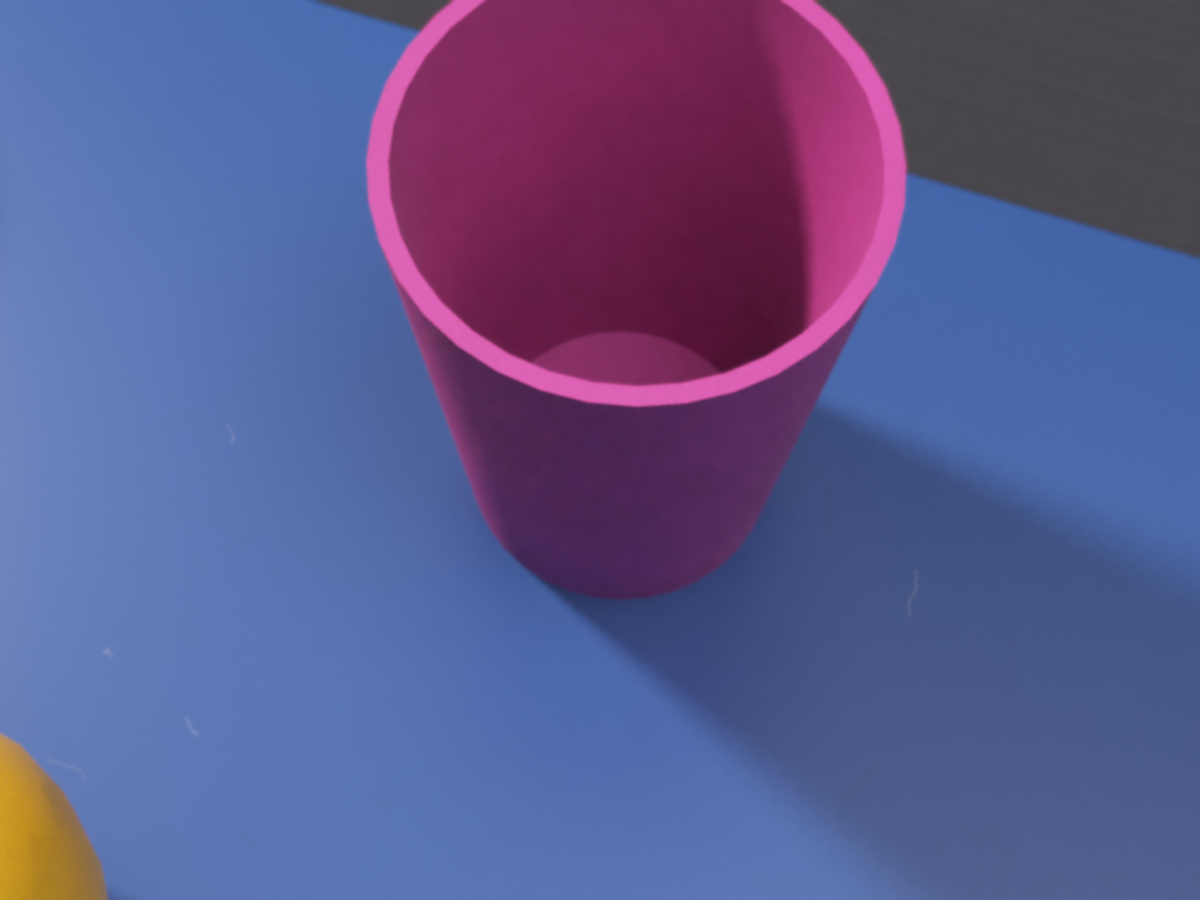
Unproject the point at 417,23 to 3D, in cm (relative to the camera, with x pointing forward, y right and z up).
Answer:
(80.1, -5.8, 13.7)

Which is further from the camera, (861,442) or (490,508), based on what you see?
(861,442)

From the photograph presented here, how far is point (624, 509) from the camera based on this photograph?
383 millimetres

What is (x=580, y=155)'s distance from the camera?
40.6 centimetres

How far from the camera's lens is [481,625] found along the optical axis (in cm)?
43.2

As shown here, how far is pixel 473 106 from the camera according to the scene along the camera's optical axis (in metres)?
0.380

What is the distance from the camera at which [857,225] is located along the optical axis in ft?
1.210

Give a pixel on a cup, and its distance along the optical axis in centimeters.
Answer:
(632,261), 43.3 centimeters

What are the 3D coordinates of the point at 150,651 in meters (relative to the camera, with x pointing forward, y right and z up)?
(0.429, -0.077, -0.035)

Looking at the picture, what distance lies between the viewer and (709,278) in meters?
0.429

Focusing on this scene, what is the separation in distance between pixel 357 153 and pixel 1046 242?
13.0 cm

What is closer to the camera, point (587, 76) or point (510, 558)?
point (587, 76)

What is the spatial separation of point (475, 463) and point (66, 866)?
8.9 centimetres

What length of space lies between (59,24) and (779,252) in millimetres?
161

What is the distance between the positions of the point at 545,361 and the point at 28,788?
13.0 centimetres

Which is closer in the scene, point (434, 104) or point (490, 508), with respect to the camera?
point (434, 104)

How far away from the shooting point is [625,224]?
1.390 ft

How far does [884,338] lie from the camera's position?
17.95 inches
